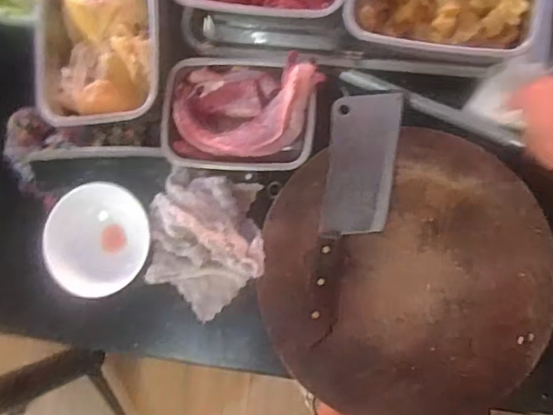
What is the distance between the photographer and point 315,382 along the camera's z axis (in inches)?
24.41

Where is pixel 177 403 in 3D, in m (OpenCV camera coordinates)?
(-0.233, 0.473, 1.382)

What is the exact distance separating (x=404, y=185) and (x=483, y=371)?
8.85 inches

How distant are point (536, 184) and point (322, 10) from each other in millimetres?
325

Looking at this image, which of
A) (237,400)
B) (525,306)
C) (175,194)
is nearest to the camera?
(525,306)

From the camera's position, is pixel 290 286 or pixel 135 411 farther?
pixel 135 411

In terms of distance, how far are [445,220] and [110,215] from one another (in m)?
0.412

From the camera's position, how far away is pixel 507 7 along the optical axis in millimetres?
559

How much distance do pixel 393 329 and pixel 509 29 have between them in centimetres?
37.2

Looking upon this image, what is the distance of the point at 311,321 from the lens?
61.5cm

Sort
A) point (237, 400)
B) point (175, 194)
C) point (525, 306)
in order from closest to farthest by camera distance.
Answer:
point (525, 306) < point (175, 194) < point (237, 400)

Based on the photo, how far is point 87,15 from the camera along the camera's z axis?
65.0 cm

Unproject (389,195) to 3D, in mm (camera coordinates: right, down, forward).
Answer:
(135, -16, 612)

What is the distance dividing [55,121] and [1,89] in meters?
0.502

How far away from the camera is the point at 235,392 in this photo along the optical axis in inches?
53.56

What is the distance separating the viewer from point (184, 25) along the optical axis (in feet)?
2.247

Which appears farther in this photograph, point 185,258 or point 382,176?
point 185,258

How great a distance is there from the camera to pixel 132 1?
0.660 m

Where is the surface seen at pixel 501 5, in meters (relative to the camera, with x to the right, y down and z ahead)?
(0.257, -0.230, 0.561)

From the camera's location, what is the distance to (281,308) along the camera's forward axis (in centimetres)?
63.3

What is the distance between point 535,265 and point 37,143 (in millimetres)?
620

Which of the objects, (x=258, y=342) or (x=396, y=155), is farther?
(x=258, y=342)

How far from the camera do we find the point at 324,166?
62.5 centimetres
